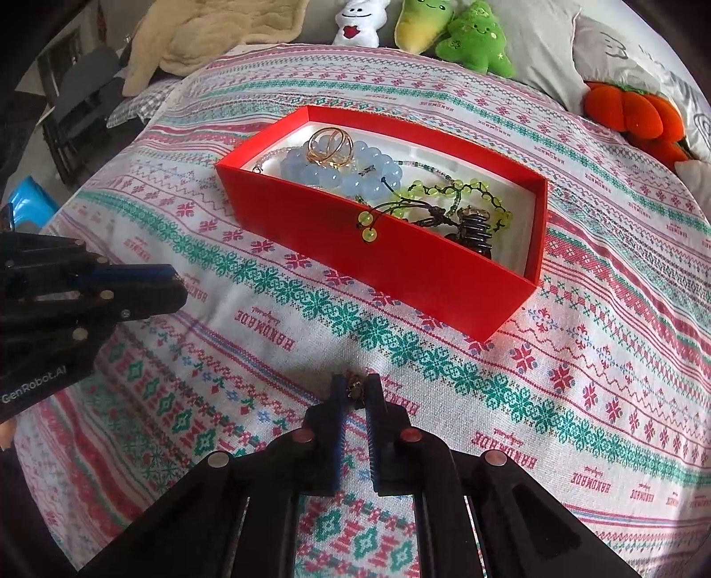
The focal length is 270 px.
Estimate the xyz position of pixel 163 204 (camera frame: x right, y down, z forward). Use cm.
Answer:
(-16.7, -9.3, 18.0)

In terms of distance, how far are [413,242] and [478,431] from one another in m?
0.093

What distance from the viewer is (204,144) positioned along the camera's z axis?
0.714 feet

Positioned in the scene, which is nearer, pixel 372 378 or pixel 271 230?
pixel 372 378

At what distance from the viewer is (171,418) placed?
0.116 metres

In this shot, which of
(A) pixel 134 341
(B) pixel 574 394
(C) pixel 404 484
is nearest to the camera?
(C) pixel 404 484

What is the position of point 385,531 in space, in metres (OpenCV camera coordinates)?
(0.013, 0.096, 0.092)

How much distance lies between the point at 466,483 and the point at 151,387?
0.165m

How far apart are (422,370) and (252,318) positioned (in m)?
0.096

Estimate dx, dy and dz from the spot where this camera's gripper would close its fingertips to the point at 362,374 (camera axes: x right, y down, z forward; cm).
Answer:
(0.2, -0.7, 0.1)

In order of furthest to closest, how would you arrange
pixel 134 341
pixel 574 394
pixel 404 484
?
1. pixel 134 341
2. pixel 574 394
3. pixel 404 484

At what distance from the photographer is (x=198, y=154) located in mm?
210

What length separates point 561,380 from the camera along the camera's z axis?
0.120 meters

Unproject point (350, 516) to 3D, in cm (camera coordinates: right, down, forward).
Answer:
(-0.3, 8.9, 9.6)

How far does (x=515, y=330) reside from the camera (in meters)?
0.137

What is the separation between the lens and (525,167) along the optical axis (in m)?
0.125

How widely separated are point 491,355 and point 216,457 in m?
0.133

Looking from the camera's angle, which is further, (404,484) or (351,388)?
(351,388)

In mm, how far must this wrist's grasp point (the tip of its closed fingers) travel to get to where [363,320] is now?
35

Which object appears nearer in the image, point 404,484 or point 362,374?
point 404,484

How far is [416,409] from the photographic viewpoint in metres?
0.121

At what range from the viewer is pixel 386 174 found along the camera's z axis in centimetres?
14.1

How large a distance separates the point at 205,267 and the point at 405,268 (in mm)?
131

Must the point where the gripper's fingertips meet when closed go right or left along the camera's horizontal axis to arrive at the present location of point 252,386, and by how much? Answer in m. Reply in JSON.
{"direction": "left", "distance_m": 0.054}

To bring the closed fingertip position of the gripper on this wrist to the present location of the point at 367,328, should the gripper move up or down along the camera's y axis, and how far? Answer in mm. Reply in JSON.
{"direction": "up", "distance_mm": 29}

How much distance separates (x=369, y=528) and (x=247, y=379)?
0.309ft

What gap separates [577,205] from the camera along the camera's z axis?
18.6cm
